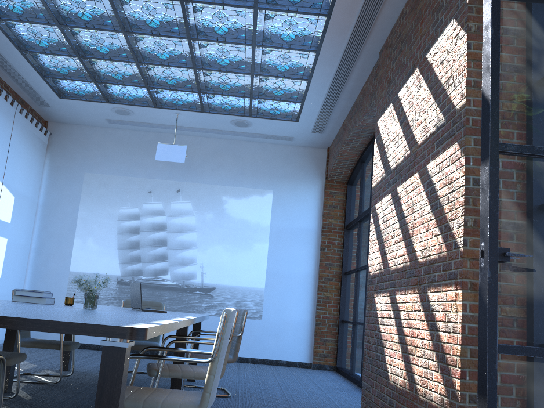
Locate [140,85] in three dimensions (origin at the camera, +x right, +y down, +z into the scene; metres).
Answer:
(-1.94, -1.75, 7.58)

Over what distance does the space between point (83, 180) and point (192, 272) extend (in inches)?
103

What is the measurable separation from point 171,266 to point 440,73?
6.36 meters

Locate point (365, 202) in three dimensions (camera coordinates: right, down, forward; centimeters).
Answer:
(148, -2, 823)

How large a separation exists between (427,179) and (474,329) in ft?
4.22

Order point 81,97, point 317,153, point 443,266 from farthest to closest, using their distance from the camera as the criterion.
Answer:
point 317,153 > point 81,97 > point 443,266

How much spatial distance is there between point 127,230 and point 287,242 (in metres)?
2.88

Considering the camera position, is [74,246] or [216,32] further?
[74,246]

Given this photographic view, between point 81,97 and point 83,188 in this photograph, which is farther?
point 83,188

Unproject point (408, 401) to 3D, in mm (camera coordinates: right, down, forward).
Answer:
(1035, 1505, 3885)

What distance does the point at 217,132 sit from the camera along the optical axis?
9274 mm

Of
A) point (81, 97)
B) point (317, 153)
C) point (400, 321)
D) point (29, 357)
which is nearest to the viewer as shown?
point (400, 321)

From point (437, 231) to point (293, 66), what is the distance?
367 centimetres

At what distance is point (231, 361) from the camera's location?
5374 millimetres

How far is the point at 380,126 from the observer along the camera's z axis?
5649mm

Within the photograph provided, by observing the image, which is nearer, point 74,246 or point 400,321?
point 400,321

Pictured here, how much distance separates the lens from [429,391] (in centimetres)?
349

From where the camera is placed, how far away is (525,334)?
81.4 inches

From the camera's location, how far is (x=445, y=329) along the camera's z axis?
3.33 m

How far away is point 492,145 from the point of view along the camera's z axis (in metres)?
2.18

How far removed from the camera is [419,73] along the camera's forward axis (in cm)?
445

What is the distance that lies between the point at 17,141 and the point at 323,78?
495 centimetres

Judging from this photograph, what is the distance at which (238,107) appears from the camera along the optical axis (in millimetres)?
8093
